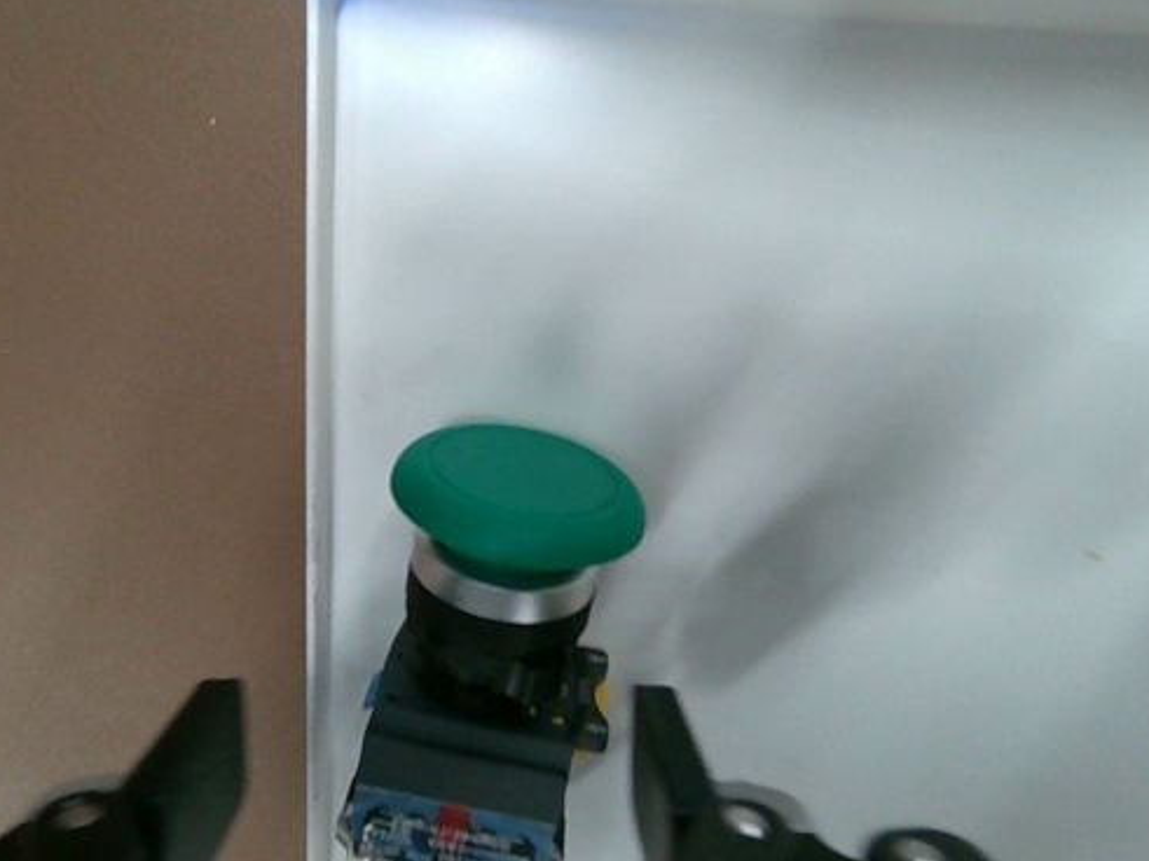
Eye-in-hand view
Side to side, the width of the green-capped button is about four centimetres.
